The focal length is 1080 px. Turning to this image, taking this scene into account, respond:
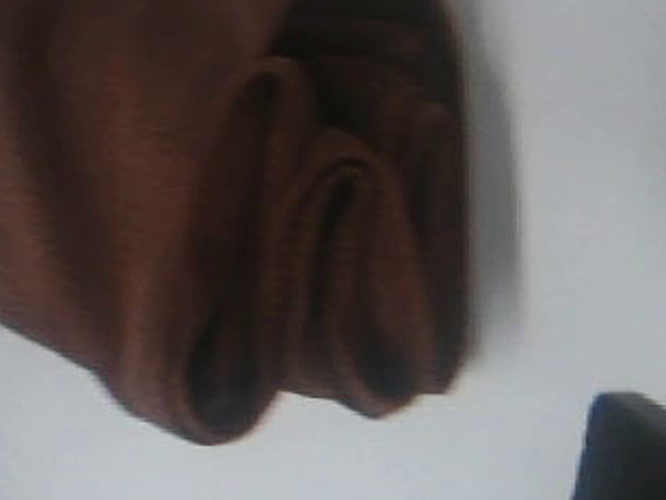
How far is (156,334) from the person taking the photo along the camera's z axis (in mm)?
252

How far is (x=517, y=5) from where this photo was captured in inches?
9.78

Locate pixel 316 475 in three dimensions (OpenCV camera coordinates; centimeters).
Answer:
(-0.5, 6.1, 30.0)

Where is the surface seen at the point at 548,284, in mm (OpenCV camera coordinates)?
(49, 8, 257)

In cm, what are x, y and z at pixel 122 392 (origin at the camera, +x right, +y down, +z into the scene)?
(-5.1, 3.5, 26.0)

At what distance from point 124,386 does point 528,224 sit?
10.2cm

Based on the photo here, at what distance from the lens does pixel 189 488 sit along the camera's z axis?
1.065 feet

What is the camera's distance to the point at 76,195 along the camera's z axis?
0.849 ft

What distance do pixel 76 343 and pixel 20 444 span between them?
111 millimetres

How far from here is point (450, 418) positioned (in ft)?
0.905

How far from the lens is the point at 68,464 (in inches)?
13.78

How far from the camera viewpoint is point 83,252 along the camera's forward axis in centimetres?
26.0

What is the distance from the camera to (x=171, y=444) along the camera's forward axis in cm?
32.5

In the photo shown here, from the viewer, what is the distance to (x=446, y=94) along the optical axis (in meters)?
0.252

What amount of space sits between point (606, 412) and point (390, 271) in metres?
0.123

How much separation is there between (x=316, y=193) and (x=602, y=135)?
0.063 meters

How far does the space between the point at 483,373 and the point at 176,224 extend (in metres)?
0.084
